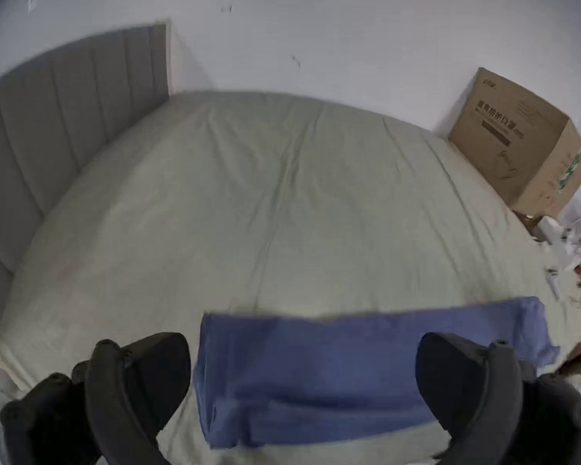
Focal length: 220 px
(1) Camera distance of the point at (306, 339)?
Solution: Roughly 24.3 centimetres.
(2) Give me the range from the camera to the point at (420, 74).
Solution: Around 75.5 centimetres.
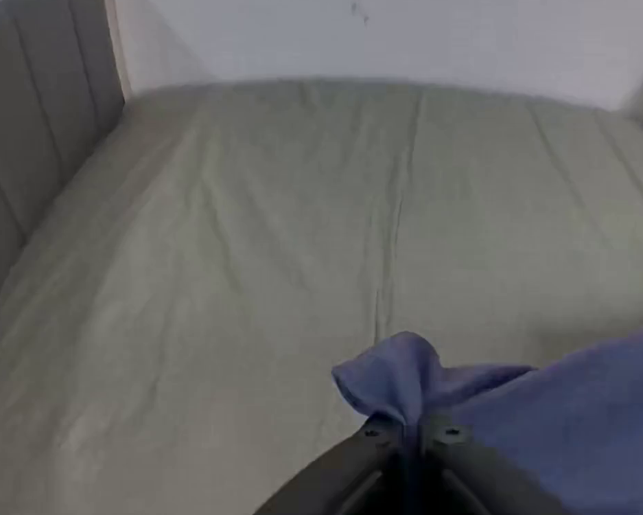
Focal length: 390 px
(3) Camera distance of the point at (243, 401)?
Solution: Roughly 37.6 centimetres.
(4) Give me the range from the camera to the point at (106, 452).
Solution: Around 33.8 centimetres.
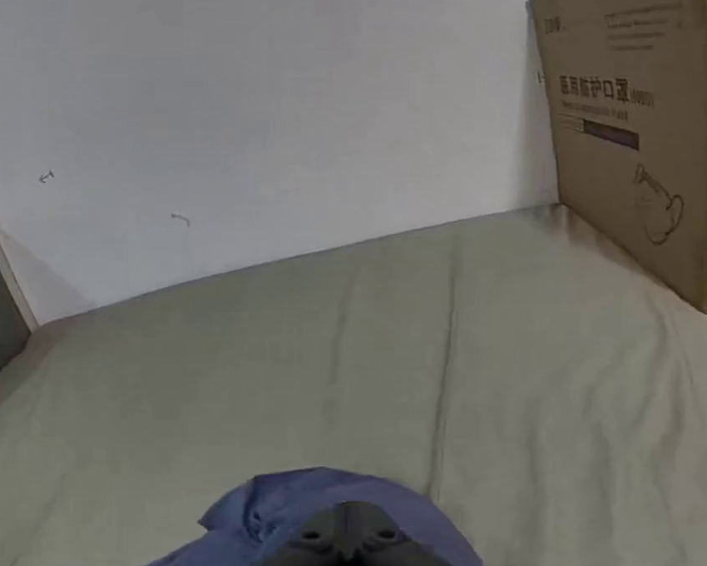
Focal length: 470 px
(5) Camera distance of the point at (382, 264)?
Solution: Roughly 96.5 centimetres.
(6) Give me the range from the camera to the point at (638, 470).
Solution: Around 36.7 centimetres.
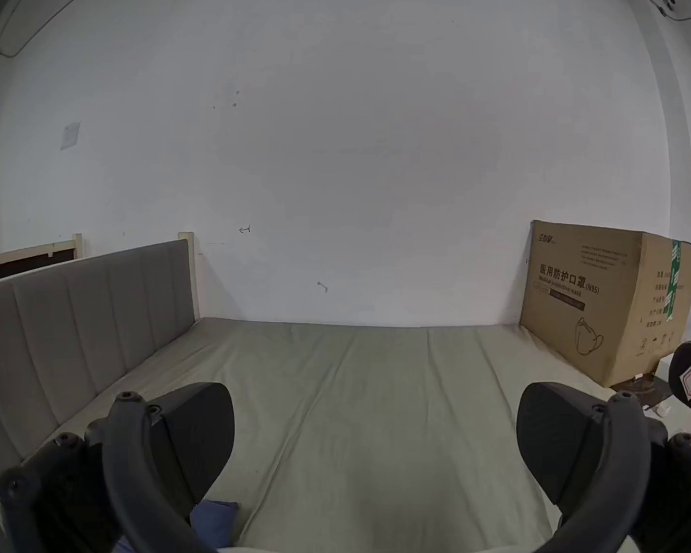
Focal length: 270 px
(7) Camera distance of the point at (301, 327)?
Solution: Roughly 111.4 centimetres.
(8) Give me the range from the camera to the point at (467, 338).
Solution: Around 99.3 centimetres.
